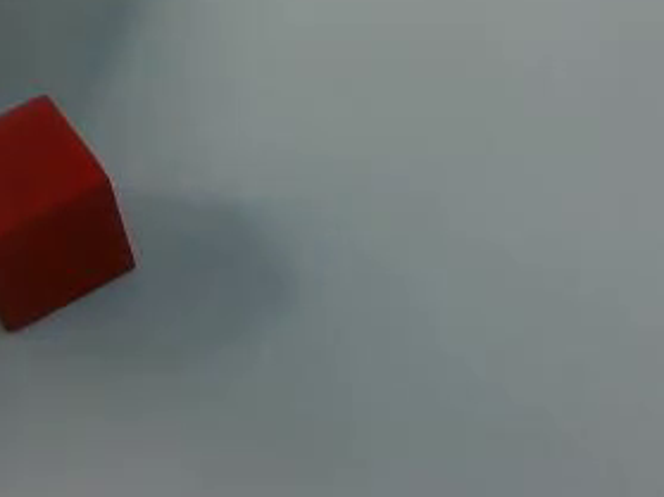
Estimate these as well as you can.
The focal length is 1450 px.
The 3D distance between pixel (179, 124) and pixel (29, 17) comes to 9.4cm.
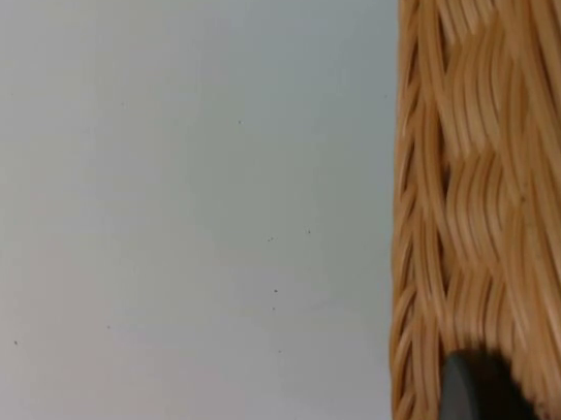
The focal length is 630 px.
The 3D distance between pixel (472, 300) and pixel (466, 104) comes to 3.5cm.
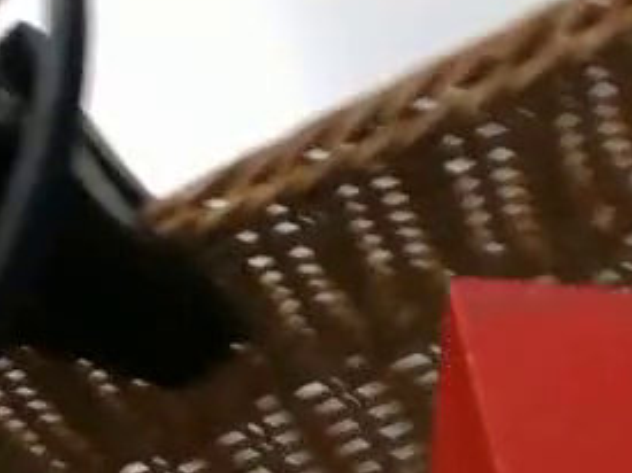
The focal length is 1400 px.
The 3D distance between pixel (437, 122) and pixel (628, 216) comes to 6.6cm.
